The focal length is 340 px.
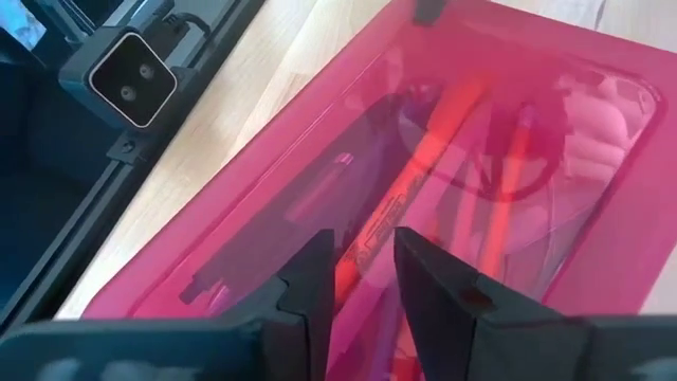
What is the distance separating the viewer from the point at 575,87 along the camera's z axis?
0.490 ft

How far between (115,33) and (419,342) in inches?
8.34

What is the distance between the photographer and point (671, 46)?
0.482 ft

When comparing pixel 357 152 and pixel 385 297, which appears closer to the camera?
pixel 385 297

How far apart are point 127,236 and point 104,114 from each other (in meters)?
0.077

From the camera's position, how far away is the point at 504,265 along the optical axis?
12.8 cm

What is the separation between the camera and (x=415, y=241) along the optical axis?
0.308 feet

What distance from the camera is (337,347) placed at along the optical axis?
12.6cm

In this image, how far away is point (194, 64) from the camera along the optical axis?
205 mm

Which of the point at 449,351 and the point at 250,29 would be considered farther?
the point at 250,29

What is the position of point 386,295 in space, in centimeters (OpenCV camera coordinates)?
(1.9, 4.0, 13.1)

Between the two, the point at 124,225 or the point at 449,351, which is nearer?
the point at 449,351

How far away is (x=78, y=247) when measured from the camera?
170 mm

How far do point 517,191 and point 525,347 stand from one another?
10.8 cm

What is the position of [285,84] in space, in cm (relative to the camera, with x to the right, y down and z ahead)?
(-2.8, -5.7, 18.3)

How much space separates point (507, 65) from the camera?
161 millimetres

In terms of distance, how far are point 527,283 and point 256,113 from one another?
0.145m

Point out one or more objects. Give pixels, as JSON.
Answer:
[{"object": "lid", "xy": [364, 264]}]
